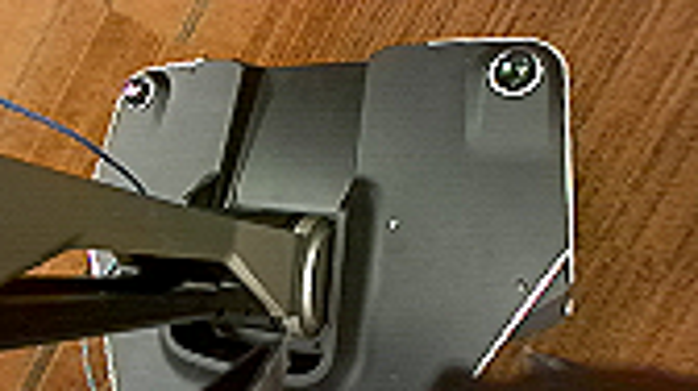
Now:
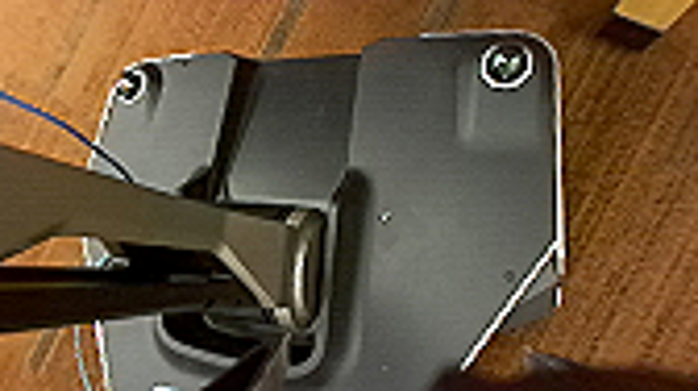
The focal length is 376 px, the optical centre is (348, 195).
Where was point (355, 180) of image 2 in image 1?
[363, 188]
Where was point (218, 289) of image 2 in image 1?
[227, 298]
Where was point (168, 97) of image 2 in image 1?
[176, 104]
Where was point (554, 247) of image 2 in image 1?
[567, 255]
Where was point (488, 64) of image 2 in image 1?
[496, 72]
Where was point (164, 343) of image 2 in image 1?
[173, 352]
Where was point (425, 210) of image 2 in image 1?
[436, 220]
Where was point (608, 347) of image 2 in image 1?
[619, 356]
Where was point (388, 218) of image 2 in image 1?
[396, 226]
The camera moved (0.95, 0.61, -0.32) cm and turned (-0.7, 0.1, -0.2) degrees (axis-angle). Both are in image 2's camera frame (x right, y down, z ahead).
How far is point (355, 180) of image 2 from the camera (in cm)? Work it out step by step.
Match in image 1: (363, 188)
Lens distortion: small
With the camera's turn undone = (363, 188) rotated by (0.7, -0.1, 0.2) degrees = (362, 183)
Shift in x = 362 - 355 = 7 px, too small to triangulate
Depth by eye ≈ 42.1 cm
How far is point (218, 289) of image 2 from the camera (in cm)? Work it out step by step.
Match in image 1: (227, 298)
Lens distortion: small
With the camera's turn undone = (227, 298) rotated by (0.7, -0.1, 0.2) degrees = (226, 293)
Shift in x = 226 - 218 = 8 px, too small to triangulate
Depth by eye ≈ 34.5 cm
